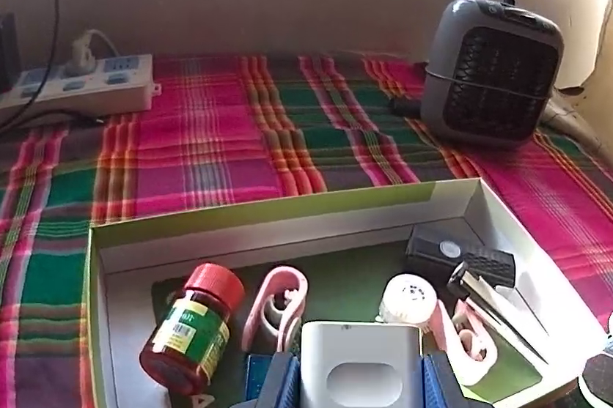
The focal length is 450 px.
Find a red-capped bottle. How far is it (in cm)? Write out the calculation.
Pixel: (192, 329)
Edge pixels: (166, 312), (226, 346)
Apparent size = √((226 − 166)² + (346 − 312)²) = 69 px
Actual size ≈ 2.9 cm
Distance = focal length × actual size ÷ apparent size = 450 × 2.9 ÷ 69 = 18.9 cm
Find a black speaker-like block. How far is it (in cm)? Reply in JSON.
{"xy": [460, 255], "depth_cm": 24.9}
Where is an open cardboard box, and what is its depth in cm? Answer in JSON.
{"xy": [284, 218], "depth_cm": 24.3}
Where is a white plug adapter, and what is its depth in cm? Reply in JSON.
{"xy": [361, 402], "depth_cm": 10.6}
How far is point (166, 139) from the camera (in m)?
0.316
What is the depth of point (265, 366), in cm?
18.5
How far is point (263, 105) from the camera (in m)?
0.380
